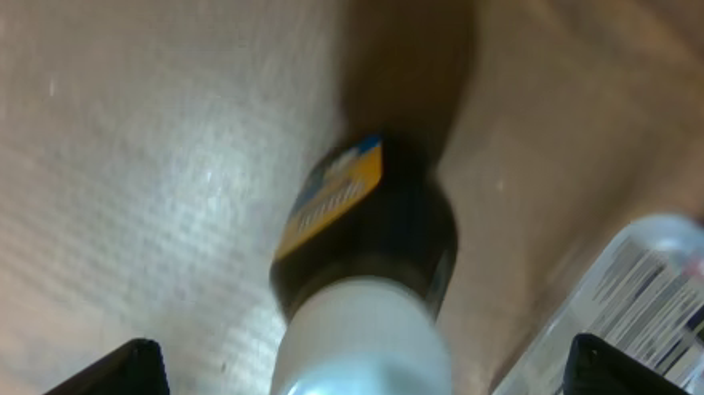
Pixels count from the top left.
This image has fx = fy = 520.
### camera frame (x right, y down, z forward): where is the bottle relative to the fingertip point, in m?
0.003, -0.018, 0.010

